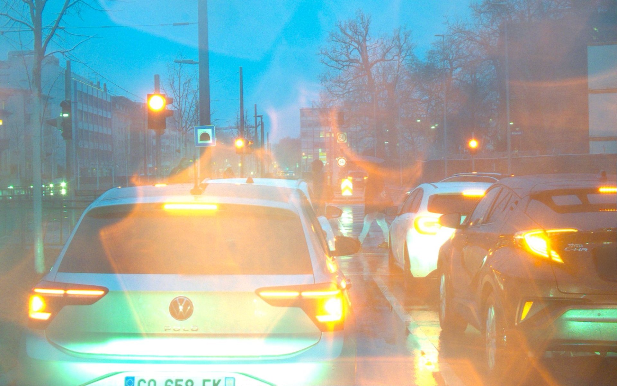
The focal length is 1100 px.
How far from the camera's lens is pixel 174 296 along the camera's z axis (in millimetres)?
5146

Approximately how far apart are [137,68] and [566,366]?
83.1ft

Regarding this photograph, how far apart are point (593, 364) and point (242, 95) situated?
2508 centimetres

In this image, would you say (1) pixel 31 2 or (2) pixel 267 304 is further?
(1) pixel 31 2

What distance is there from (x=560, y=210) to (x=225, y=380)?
10.7 feet

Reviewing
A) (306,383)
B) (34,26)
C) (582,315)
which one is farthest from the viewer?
(34,26)

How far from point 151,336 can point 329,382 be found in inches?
33.7

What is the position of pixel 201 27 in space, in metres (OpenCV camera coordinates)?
(-3.01, -4.58, 31.50)

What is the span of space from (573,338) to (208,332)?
3110 mm

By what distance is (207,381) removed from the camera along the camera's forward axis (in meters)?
5.08

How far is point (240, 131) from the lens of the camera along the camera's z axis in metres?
31.9

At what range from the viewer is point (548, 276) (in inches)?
291

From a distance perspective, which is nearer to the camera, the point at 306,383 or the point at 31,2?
the point at 306,383

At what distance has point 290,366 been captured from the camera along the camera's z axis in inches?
204

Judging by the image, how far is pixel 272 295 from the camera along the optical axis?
520cm

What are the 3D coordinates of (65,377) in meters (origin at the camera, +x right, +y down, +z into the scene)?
(-1.12, 0.87, 5.13)

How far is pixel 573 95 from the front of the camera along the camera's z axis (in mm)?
7344

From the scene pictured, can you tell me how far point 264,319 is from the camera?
17.0 ft

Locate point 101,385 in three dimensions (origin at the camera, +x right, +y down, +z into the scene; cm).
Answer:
(-95, 90, 510)

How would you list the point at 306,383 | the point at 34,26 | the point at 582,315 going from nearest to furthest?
the point at 306,383, the point at 582,315, the point at 34,26

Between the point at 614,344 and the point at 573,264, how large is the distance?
1.89 feet

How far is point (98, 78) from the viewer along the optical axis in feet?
103
